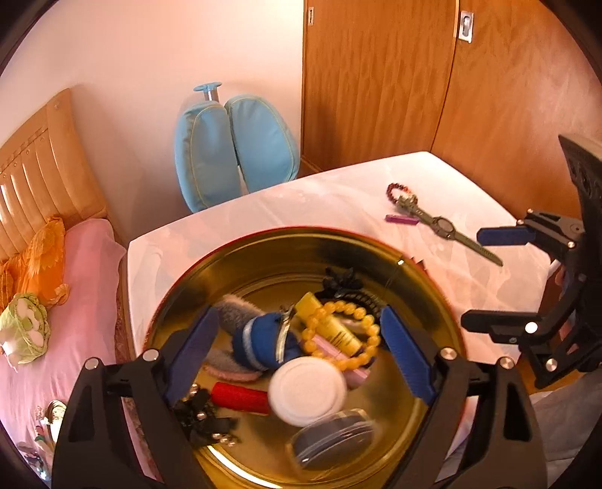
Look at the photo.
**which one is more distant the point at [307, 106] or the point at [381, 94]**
point at [307, 106]

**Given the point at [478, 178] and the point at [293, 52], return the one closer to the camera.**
point at [478, 178]

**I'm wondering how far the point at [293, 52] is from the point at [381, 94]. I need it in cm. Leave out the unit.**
54.2

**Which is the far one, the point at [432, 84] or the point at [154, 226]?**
point at [154, 226]

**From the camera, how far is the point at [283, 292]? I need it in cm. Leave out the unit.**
27.1

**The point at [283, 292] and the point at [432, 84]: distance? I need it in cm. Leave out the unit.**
68.4

